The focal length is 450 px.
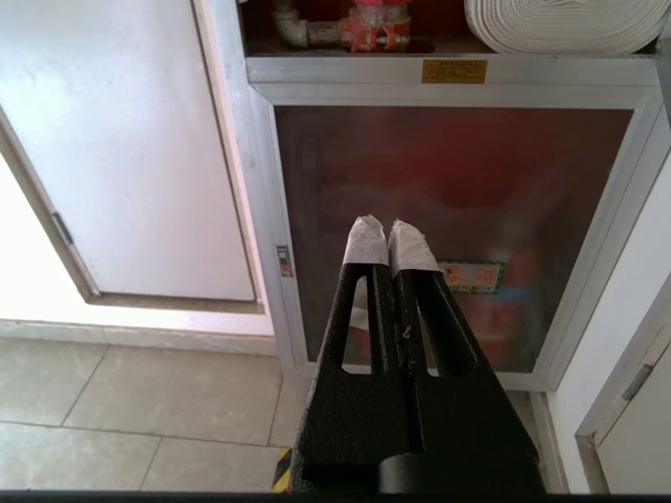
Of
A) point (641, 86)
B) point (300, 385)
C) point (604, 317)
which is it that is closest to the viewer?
point (641, 86)

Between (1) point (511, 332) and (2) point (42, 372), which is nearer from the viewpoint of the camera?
(1) point (511, 332)

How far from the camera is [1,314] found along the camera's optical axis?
1508 millimetres

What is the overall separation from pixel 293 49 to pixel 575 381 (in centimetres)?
91.7

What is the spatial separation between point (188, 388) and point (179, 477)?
26.7 cm

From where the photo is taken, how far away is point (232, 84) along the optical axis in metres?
0.704

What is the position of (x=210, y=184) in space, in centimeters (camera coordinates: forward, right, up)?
(109.7, -29.7, 15.9)

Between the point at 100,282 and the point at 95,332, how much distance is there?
207 mm

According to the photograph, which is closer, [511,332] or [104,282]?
[511,332]

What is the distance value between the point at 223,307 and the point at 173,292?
0.524 ft

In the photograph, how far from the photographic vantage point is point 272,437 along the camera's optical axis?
4.089ft

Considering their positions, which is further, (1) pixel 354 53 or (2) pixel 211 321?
(2) pixel 211 321

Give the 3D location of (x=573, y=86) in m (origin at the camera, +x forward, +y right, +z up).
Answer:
(0.636, 0.340, 0.235)

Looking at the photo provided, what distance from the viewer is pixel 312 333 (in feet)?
3.550

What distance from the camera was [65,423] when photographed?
1.305 meters

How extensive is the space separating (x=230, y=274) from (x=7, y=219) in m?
0.593

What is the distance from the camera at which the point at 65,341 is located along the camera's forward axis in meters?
1.527

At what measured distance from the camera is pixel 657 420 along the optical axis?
29.53 inches

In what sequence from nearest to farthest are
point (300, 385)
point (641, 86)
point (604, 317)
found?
point (641, 86) < point (604, 317) < point (300, 385)

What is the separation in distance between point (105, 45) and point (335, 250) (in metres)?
0.611

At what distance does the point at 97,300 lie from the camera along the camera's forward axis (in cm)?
141.4

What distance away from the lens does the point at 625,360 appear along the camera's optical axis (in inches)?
31.44

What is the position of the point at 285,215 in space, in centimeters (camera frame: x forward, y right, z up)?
(85.8, -9.3, 6.7)
